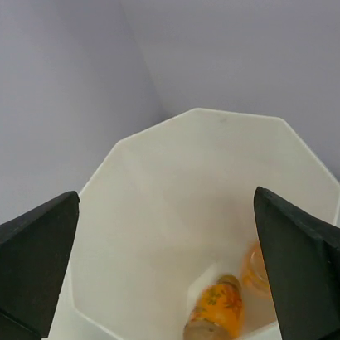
- side shift to align with the bin at [152, 194]: 2.1cm left
